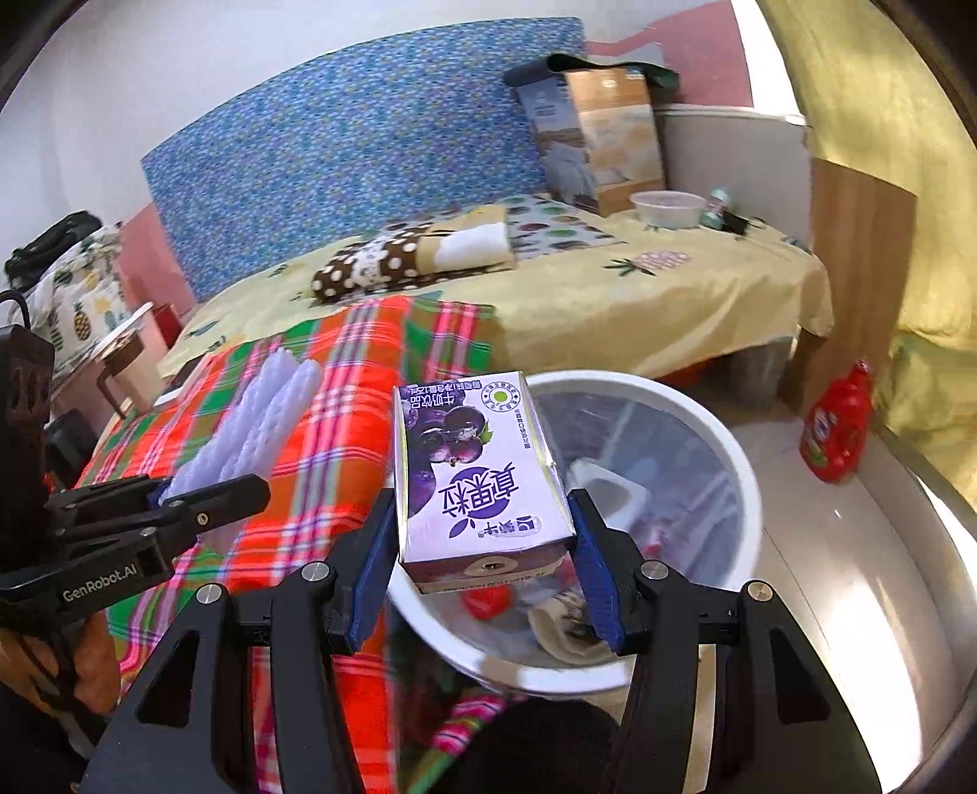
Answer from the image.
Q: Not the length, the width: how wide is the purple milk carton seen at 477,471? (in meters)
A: About 0.049 m.
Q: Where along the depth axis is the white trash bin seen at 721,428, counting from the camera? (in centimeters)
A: About 22.2 cm.
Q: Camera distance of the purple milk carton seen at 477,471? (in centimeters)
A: About 11.5 cm.
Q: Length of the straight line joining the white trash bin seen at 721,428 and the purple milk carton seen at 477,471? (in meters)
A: About 0.200 m.
